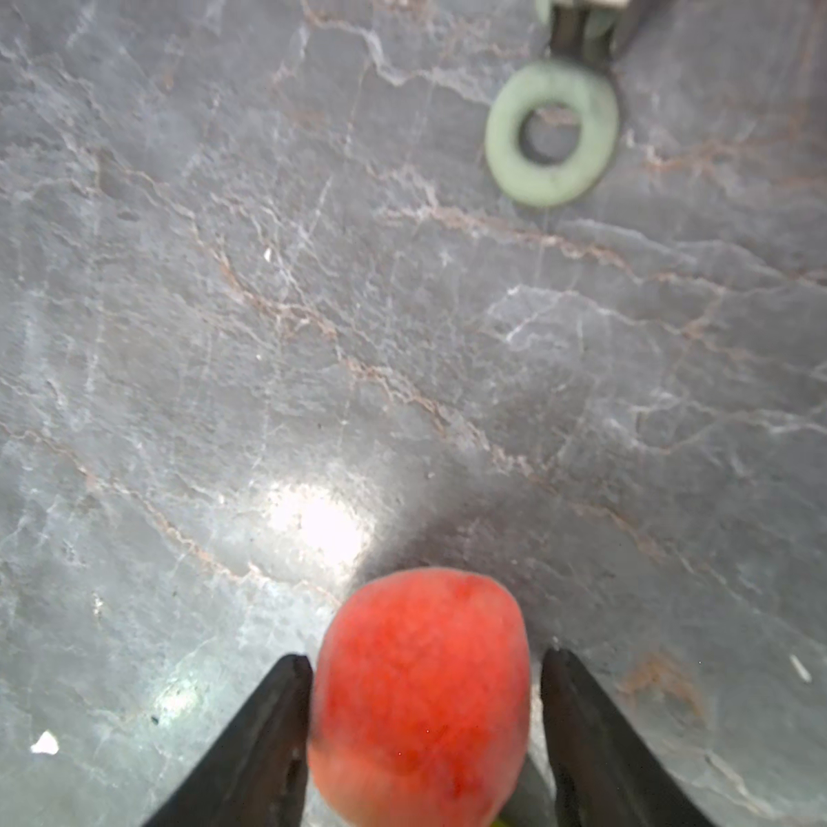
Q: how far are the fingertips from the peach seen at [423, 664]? 2.2 cm
